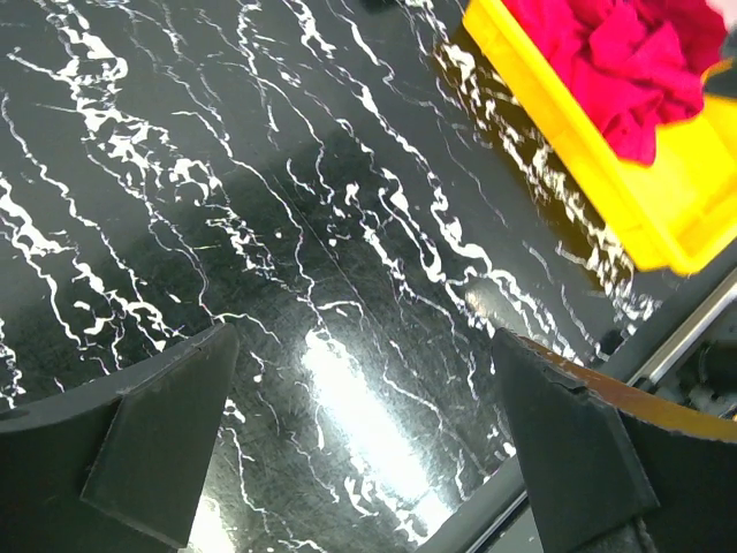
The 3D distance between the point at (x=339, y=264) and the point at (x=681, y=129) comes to 46.7 centimeters.
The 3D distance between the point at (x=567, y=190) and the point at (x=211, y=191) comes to 36.8 centimeters.
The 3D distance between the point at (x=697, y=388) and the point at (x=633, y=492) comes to 49.6 centimeters.
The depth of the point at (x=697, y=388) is 46.1 centimeters.
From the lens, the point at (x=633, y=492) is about 7.2 centimeters away.
